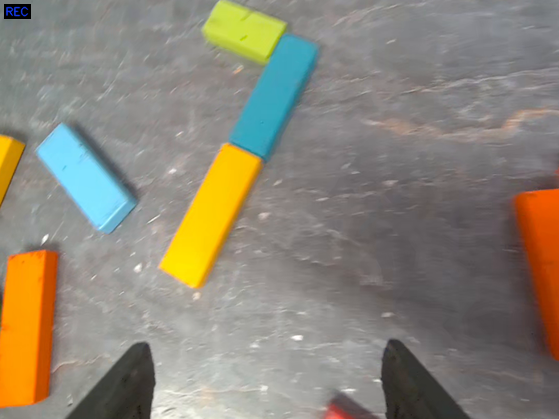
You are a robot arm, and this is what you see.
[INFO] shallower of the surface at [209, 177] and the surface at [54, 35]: surface at [209, 177]
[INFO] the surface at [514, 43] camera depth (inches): 9.9
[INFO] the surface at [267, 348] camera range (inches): 9.0
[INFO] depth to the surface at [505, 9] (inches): 10.1
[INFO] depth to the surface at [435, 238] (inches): 9.1
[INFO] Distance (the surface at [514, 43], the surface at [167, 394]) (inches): 13.1
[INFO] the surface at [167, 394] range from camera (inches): 9.1
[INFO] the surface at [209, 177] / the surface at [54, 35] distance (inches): 8.2
